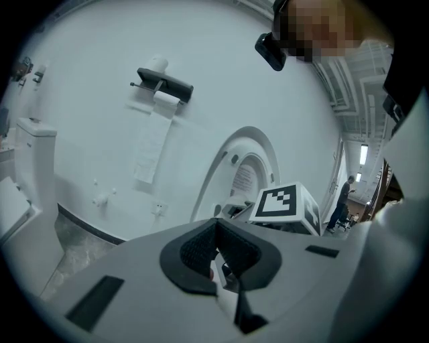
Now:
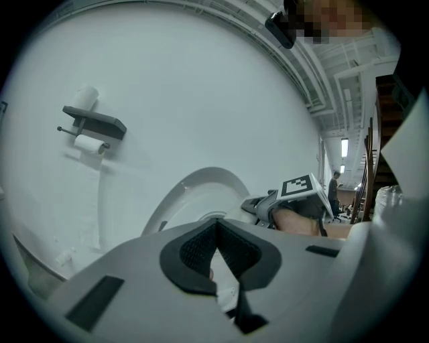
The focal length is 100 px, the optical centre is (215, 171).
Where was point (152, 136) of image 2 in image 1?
[210, 105]
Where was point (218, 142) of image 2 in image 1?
[254, 118]
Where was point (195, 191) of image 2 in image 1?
[242, 141]
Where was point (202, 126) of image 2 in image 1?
[244, 104]
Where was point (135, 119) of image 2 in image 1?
[198, 90]
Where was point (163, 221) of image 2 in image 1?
[224, 151]
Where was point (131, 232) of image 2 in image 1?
[181, 171]
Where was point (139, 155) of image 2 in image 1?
[200, 116]
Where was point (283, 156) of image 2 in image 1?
[301, 142]
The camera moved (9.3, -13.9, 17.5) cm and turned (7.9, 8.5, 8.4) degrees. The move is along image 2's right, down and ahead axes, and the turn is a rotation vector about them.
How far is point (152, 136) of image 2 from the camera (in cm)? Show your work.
Match in image 1: (210, 105)
Lens distortion: too large to triangulate
Depth ~ 33.5 cm
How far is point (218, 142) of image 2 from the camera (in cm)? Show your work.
Match in image 1: (254, 118)
Lens distortion: too large to triangulate
Depth ~ 46.2 cm
